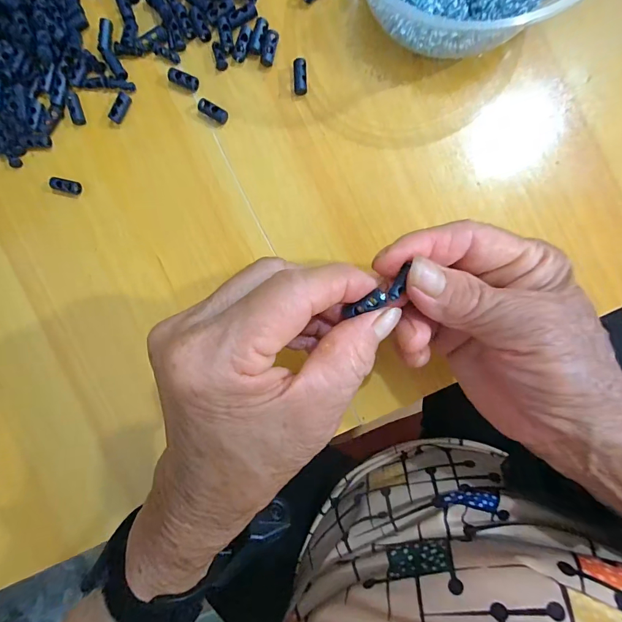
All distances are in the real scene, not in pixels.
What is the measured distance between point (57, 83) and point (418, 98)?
8.94 inches

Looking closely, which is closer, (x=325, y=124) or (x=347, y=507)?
(x=325, y=124)

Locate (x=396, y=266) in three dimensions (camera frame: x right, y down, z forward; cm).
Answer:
(3.4, -1.8, 14.9)

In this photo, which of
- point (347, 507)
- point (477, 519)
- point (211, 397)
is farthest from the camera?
point (347, 507)

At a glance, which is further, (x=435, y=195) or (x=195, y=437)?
(x=435, y=195)

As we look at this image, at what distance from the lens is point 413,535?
238 millimetres

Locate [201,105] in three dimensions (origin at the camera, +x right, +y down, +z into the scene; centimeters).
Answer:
(-6.8, -12.8, 22.6)

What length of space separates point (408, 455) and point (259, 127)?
10.70 inches

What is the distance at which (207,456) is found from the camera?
13.0cm

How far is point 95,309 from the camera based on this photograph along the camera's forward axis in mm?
241

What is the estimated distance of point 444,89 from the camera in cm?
22.1

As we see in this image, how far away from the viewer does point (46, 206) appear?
0.787 feet

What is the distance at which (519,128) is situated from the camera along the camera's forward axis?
0.718 feet

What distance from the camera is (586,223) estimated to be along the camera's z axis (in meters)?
0.218

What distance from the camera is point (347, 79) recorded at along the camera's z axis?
0.224 metres

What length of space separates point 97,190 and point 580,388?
28.7 cm

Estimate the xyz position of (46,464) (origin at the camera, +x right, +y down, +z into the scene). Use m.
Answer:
(-0.187, 0.108, 0.252)

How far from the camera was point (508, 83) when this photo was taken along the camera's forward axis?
219 millimetres

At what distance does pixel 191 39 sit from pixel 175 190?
9.4 cm

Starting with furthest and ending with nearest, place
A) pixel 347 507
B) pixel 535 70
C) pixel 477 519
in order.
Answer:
pixel 347 507
pixel 477 519
pixel 535 70

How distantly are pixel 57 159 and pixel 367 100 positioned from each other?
0.669 feet

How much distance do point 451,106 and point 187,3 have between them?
0.568ft
